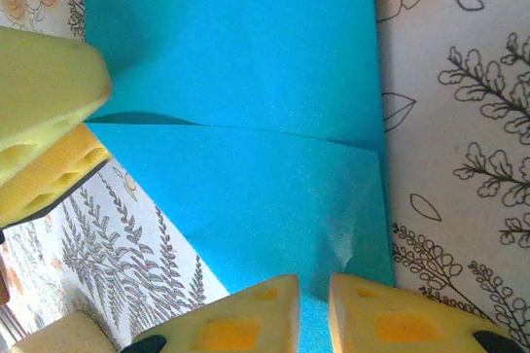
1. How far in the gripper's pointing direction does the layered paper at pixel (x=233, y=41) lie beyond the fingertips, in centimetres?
Approx. 2.0 cm.
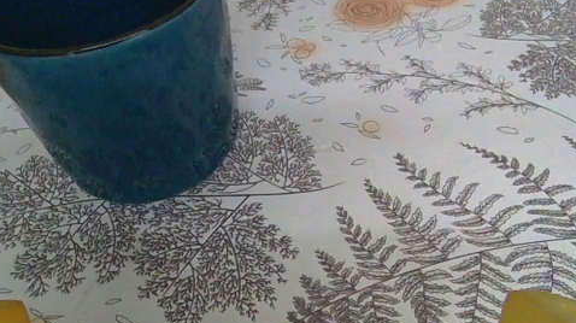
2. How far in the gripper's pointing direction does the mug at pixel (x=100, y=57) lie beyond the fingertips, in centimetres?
Approx. 6.5 cm.
